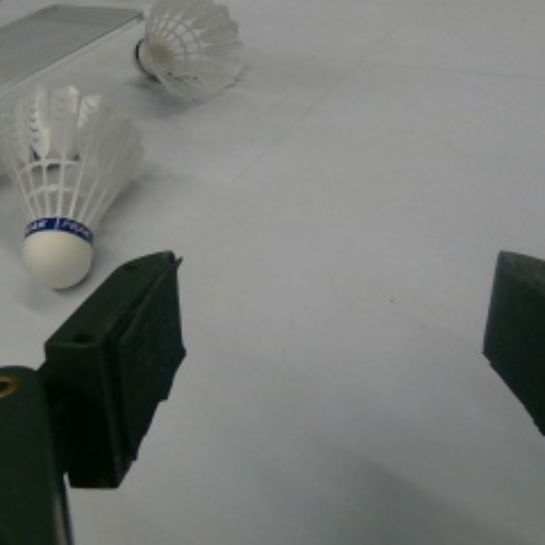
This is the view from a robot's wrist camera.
i need the depth for the white plastic shuttlecock seen at (73, 153) -> ~8.0 inches
What width must the gripper clear to close on the white plastic shuttlecock seen at (73, 153)? -> ~2.0 inches
